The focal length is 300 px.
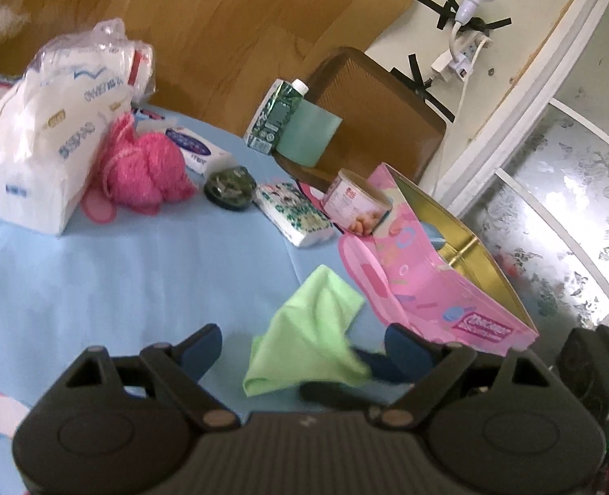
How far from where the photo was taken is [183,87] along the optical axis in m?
0.409

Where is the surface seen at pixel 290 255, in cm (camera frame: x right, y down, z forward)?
(-1.2, 0.7, 26.3)

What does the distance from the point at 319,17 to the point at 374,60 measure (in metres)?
0.141

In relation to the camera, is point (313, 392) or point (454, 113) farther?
point (454, 113)

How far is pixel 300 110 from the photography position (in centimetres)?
44.0

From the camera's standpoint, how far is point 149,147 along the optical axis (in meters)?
0.181

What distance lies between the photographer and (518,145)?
609mm

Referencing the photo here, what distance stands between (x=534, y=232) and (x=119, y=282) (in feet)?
2.494

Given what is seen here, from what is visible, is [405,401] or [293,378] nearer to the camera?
[405,401]

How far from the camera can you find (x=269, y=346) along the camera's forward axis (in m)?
0.160

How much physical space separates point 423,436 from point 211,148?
32.9 centimetres

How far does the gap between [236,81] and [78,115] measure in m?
0.350

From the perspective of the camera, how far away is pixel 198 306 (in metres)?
0.168

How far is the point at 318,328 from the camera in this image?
0.198 meters

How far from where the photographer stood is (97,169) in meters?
0.172

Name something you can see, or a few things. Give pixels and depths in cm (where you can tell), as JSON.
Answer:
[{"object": "cloth", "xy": [312, 335], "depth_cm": 18.8}, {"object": "pink gift box", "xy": [433, 287], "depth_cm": 29.4}, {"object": "small printed packet", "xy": [296, 214], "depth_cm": 27.9}, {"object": "white tissue pack", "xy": [37, 141]}, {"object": "light blue tablecloth", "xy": [138, 287], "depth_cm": 15.2}]

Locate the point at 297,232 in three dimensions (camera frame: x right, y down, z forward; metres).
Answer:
(-0.006, -0.013, 0.271)

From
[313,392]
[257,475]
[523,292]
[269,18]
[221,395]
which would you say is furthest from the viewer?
[523,292]
